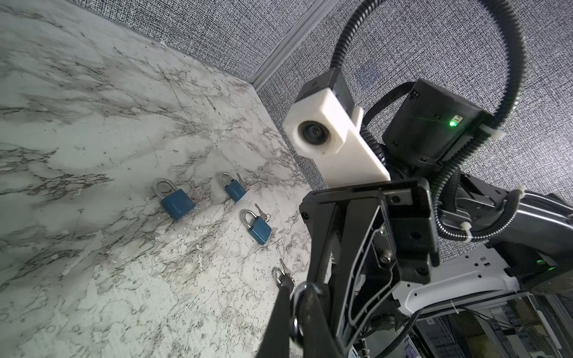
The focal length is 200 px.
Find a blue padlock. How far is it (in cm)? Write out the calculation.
Pixel: (235, 190)
Endpoints: (227, 173), (240, 198)
Span in pixels = √((240 - 227)² + (198 - 173)²) = 28 px
Actual span ≈ 6.1 cm
Depth = focal length × actual span / span in pixels = 200 × 6.1 / 28 = 43.6 cm
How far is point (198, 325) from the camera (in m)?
0.254
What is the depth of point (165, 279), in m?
0.251
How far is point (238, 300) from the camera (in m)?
0.311
